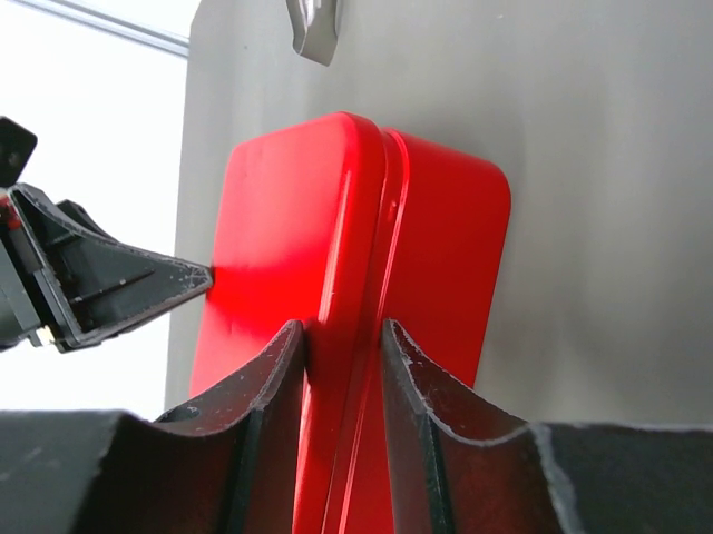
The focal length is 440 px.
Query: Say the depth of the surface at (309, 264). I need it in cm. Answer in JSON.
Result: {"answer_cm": 15.1}
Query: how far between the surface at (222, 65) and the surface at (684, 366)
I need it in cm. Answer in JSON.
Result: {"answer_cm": 60.9}
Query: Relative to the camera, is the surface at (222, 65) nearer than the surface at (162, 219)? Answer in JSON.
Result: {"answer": true}
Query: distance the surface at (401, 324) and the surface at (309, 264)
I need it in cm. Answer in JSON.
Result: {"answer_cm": 3.8}
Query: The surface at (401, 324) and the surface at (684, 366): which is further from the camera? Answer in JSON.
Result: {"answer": "surface at (401, 324)"}
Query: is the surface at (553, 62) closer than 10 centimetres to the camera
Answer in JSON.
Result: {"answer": false}
